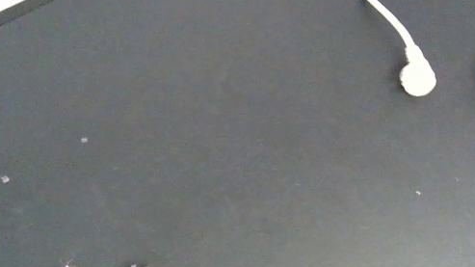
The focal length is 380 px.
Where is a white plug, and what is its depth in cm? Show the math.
Location: (418, 79)
Opposite edges: (400, 78), (429, 64)
Span in pixels = √((429 - 400)² + (78 - 64)²) = 32 px
Actual span ≈ 3.4 cm
Depth = focal length · actual span / span in pixels = 380 · 3.4 / 32 = 40.4 cm
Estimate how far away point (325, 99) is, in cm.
42.5
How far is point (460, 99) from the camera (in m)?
0.432
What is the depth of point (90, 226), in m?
0.368
